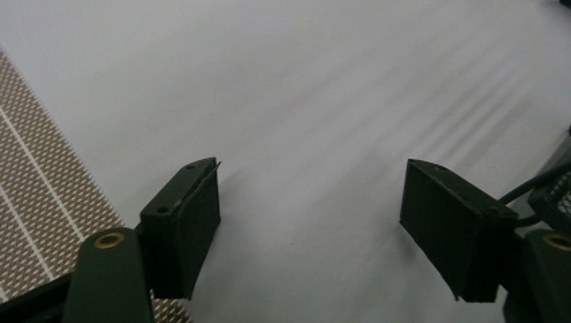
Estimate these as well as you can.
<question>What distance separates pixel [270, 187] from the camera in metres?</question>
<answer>0.113 m</answer>
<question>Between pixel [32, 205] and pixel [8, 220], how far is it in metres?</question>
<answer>0.008 m</answer>
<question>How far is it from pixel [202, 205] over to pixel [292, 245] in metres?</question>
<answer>0.041 m</answer>
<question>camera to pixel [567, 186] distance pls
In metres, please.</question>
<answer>0.088 m</answer>
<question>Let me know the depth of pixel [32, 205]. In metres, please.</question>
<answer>0.103 m</answer>
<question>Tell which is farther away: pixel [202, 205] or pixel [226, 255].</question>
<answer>pixel [226, 255]</answer>
